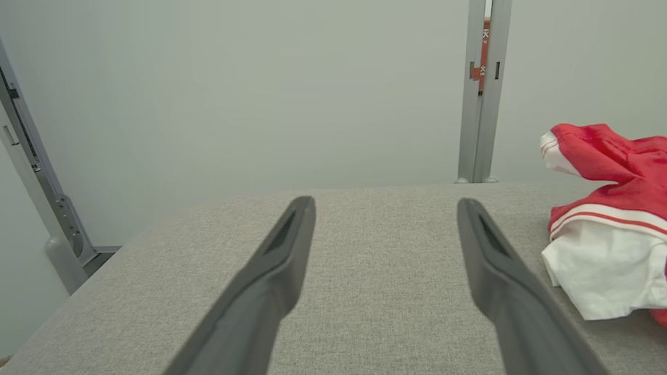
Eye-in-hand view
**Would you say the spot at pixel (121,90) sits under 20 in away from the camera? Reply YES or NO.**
NO

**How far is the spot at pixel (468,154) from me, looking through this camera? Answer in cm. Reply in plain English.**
The spot at pixel (468,154) sits 77.1 cm from the camera.

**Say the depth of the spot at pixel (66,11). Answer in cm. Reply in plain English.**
Along the camera's viewing axis, the spot at pixel (66,11) is 72.5 cm out.

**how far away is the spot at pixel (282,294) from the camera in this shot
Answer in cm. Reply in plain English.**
The spot at pixel (282,294) appears at a camera distance of 8.1 cm.

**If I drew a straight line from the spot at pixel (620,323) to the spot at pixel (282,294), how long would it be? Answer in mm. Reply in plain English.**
The distance of the spot at pixel (620,323) from the spot at pixel (282,294) is about 300 mm.

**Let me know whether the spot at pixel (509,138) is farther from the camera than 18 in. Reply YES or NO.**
YES

